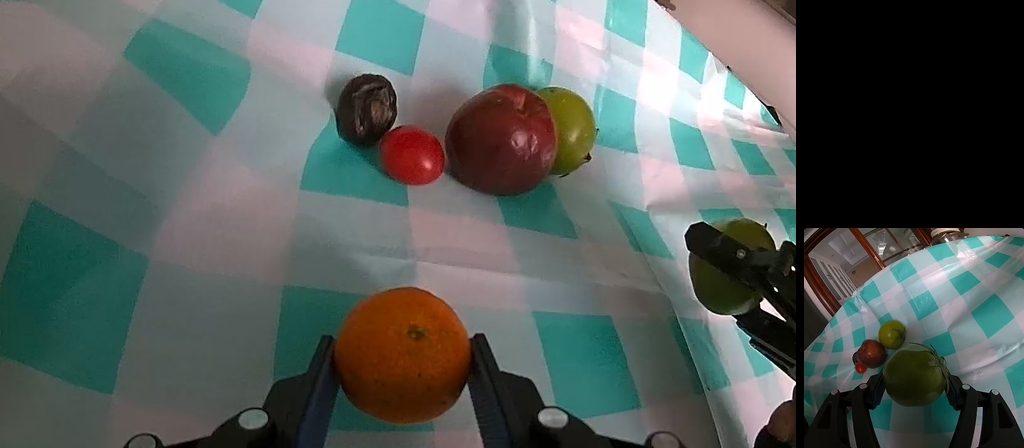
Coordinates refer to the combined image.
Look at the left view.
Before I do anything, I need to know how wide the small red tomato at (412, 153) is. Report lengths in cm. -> 3.4
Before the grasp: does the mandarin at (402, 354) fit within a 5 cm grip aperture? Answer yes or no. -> yes
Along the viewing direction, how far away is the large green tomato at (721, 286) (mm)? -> 159
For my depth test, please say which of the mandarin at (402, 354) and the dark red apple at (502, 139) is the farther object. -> dark red apple
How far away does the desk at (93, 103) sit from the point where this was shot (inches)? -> 3.4
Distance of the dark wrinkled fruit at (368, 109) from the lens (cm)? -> 20.5
